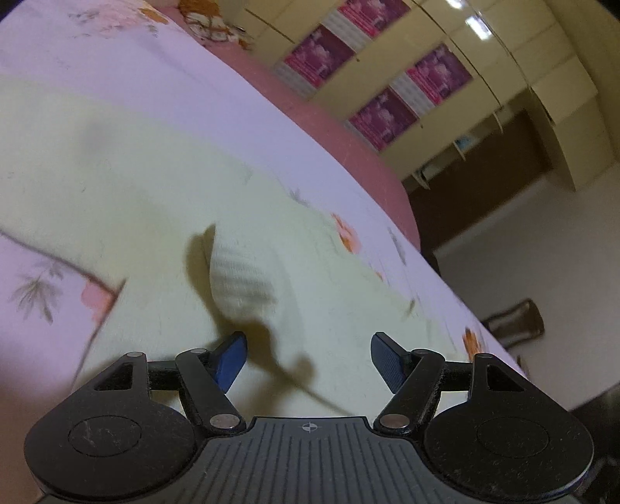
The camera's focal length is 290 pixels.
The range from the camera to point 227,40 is 140.6 cm.
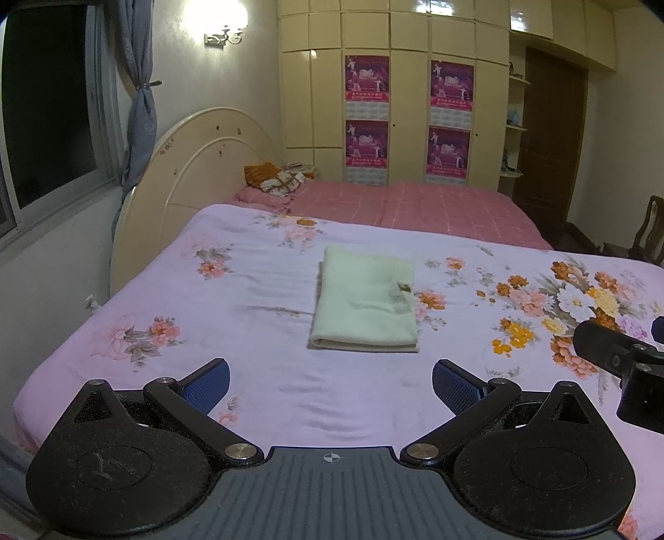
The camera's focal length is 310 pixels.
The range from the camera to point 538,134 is 257.4 cm.
